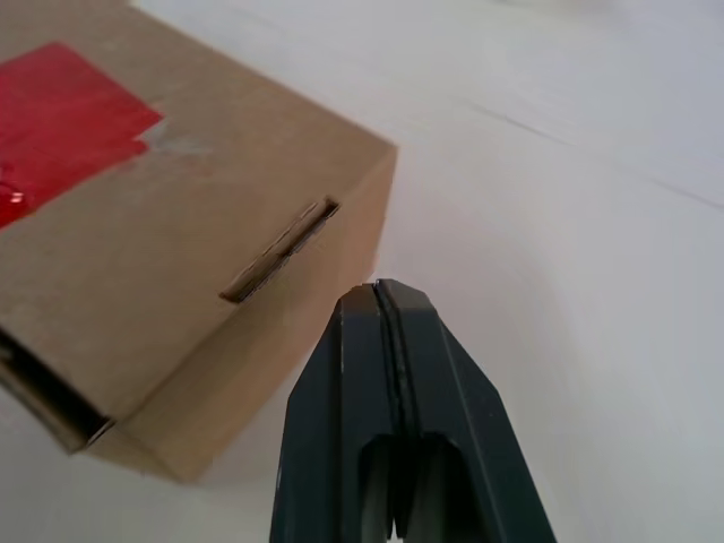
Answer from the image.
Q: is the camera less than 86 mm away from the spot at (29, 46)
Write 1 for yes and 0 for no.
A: 0
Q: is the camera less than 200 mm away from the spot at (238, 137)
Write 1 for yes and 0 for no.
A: 1
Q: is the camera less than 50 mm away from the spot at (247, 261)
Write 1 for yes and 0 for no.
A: 0
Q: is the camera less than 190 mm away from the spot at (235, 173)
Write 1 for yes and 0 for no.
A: 1
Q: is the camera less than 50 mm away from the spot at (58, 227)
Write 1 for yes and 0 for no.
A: 0
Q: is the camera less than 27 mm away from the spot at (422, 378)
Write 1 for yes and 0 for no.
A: 0
